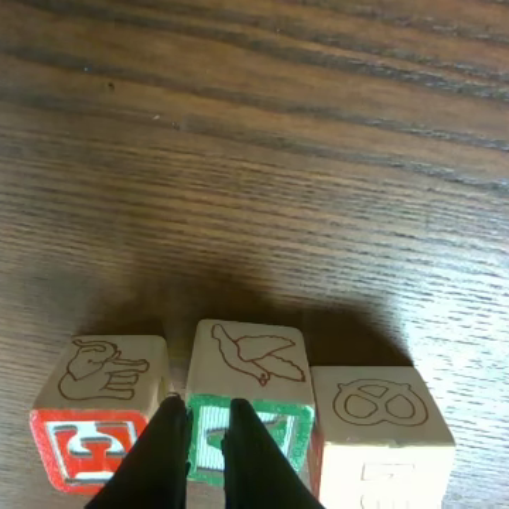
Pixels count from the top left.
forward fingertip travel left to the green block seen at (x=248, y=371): 1.7 cm
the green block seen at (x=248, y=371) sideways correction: right 1.1 cm
